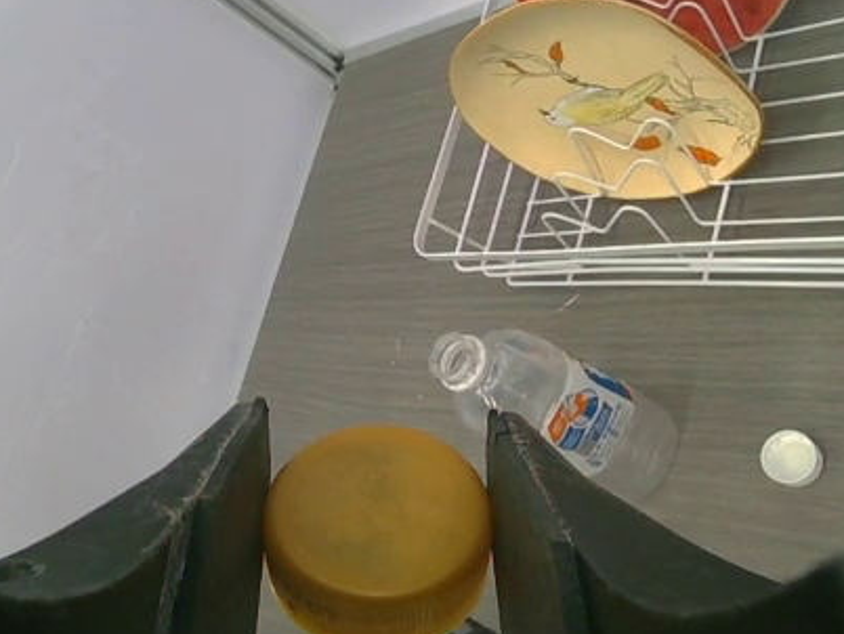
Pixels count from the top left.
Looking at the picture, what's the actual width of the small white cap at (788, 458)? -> Roughly 1.3 inches.
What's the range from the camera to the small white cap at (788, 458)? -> It's roughly 18.5 inches from the lens.
